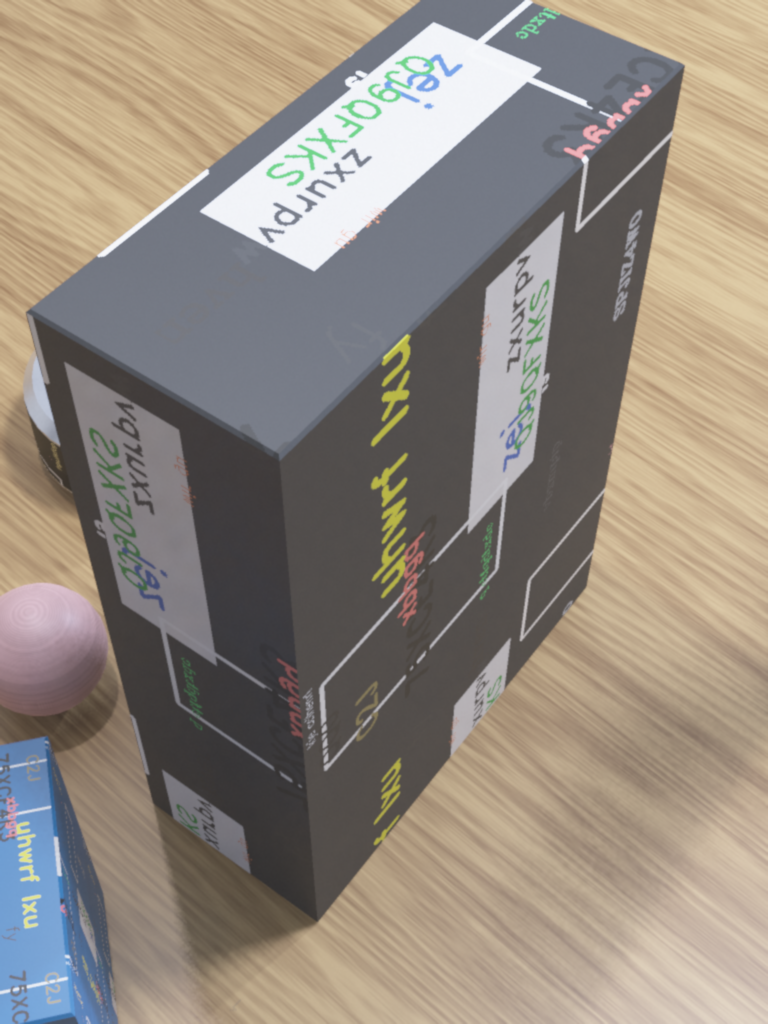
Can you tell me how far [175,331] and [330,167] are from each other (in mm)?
59

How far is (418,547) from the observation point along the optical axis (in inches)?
14.18

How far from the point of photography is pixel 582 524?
1.562 feet

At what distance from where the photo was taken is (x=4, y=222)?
25.22 inches

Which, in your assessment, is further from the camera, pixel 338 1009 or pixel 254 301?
pixel 338 1009

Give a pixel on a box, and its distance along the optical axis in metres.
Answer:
(360,419), 0.297 metres

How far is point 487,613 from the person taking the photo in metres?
0.436

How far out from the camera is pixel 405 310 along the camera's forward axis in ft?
0.983

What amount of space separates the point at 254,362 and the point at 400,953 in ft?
0.725

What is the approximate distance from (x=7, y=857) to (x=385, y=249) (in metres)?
0.170

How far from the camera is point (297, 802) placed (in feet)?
1.274

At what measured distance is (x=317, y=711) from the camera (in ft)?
1.172

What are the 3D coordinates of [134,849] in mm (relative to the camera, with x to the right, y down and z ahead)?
(-77, 105, 460)

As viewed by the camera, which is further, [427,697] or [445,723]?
[445,723]

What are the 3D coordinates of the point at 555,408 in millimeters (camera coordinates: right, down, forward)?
(46, -28, 396)

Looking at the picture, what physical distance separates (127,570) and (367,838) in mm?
135

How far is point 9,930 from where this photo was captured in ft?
1.124

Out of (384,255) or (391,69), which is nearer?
(384,255)
